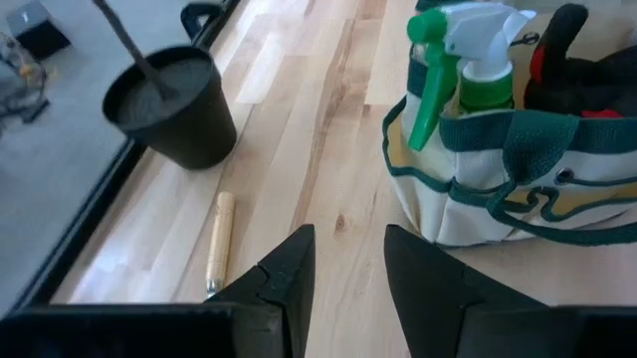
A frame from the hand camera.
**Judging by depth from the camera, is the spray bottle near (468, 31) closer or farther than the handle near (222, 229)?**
closer

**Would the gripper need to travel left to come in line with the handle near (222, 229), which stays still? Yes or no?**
yes

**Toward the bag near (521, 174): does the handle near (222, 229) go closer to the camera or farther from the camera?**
closer

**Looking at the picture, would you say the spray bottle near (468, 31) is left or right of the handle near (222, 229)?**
right

